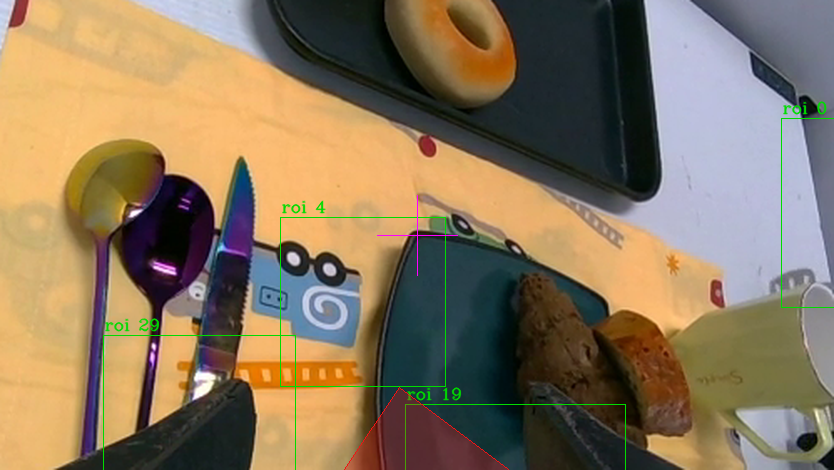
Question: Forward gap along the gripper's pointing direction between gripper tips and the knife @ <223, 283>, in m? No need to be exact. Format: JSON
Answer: {"result_m": 0.13}

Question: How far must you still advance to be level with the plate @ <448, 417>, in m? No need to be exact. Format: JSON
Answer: {"result_m": 0.10}

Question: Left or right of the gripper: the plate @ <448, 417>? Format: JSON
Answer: {"result": "right"}

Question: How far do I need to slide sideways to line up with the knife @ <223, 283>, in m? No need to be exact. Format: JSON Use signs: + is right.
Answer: {"right_m": -0.08}

